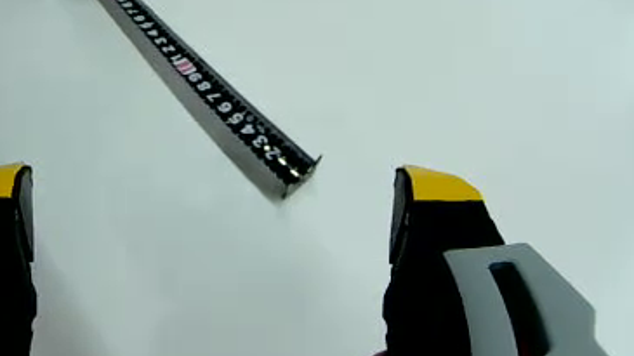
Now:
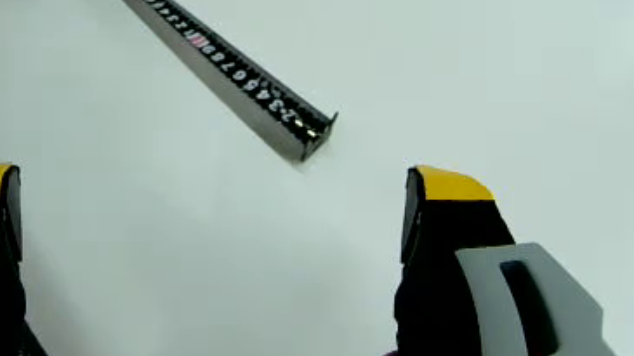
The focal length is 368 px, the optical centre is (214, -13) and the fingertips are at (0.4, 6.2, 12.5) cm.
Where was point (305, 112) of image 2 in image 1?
[289, 151]
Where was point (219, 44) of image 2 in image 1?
[206, 72]
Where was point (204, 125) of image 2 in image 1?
[186, 156]
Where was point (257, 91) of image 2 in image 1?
[242, 125]
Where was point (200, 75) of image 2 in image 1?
[185, 103]
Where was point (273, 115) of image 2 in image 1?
[256, 152]
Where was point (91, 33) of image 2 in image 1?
[77, 50]
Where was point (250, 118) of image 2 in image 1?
[234, 153]
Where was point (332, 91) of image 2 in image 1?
[319, 126]
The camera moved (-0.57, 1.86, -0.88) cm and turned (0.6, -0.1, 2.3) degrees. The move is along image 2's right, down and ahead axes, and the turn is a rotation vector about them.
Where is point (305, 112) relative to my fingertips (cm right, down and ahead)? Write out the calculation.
Match in image 1: (289, 151)
Lens distortion: too large to triangulate
Depth by eye ≈ 18.6 cm
Right of the camera ≈ 4.9 cm
Down from the camera ≈ 6.7 cm
From the fingertips = (right, down, depth) - fingertips = (4.9, 6.7, 18.6) - (0.4, 6.2, 12.5) = (4.5, 0.5, 6.1) cm
Between the fingers? no
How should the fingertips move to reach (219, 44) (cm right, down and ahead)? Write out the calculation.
Match in image 1: (206, 72)
Lens distortion: small
Corrected for the turn = (206, 72) rotated by (-0.6, 0.1, -2.3) degrees = (210, 76)
Parallax in y = 76 - 44 = 32 px
Pixels from centre = 76 - (-13) = 89 px
Depth = (focal length · move down - pixels from centre · move ahead) / parallax = (368 · 1.86 - 89 · (-0.88)) / 32 = (684.48 - (-78.32)) / 32 = 762.8 / 32 = 23.8 cm
Right of the camera = (x - centre x) · depth / focal length = (219 - 214) · 23.8 / 368 = 0.3 cm
Down from the camera = (y - centre y) · depth / focal length = (44 - (-13)) · 23.8 / 368 = 3.7 cm
From the fingertips = (right, down, depth) - fingertips = (0.3, 3.7, 23.8) - (0.4, 6.2, 12.5) = (-0.1, -2.5, 11.3) cm
Between the fingers? no
